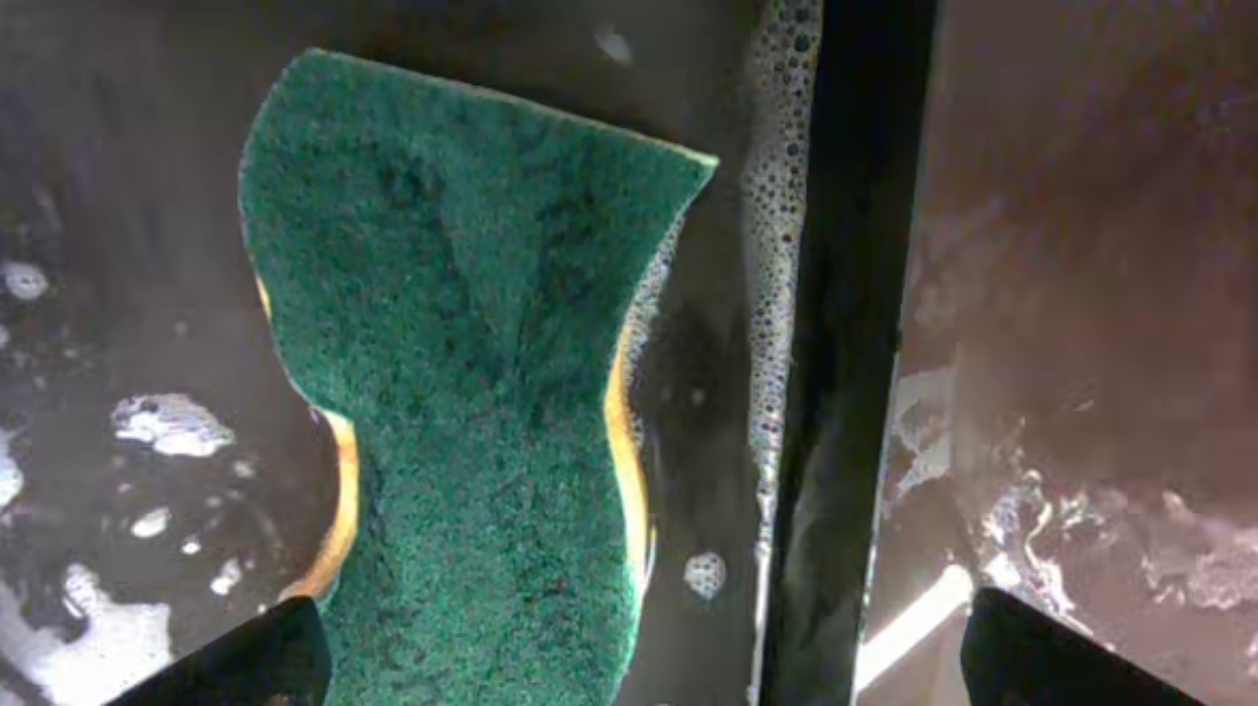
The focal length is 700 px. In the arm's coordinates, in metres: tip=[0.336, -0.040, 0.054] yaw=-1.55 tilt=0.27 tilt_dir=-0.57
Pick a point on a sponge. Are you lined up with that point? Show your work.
Sponge: at (461, 215)
Where the gripper would land: (618, 528)
Gap right in the image ≈ -0.025 m
Gap up in the image ≈ 0.055 m
Image right, in the arm's axes = (cos(yaw), sin(yaw)) = (cos(-1.55), sin(-1.55)) = (0.021, -1.000)
Image up, in the arm's axes = (-sin(yaw), cos(yaw)) = (1.000, 0.021)
Move = gap right * image right + gap up * image up = -0.025 * (0.021, -1.000) + 0.055 * (1.000, 0.021) = (0.054, 0.026) m
Goal = tip + move = (0.336, -0.040) + (0.054, 0.026) = (0.390, -0.014) m
Distance to move = sqrt(0.054^2 + 0.026^2) = 0.060 m
Lined up (within 0.02 m)? 0.060 >= 0.02, so no
